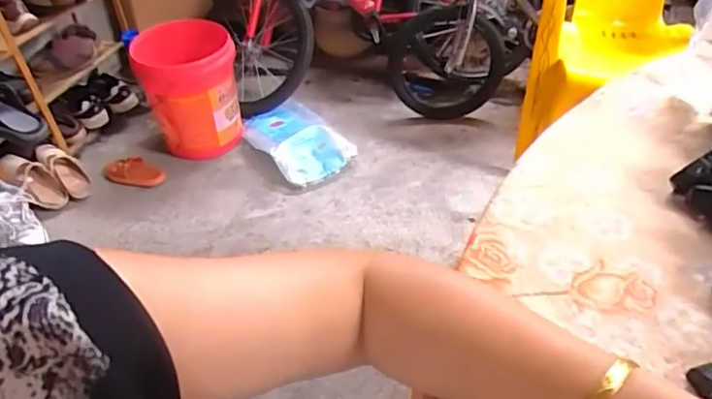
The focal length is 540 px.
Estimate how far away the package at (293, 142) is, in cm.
175.4
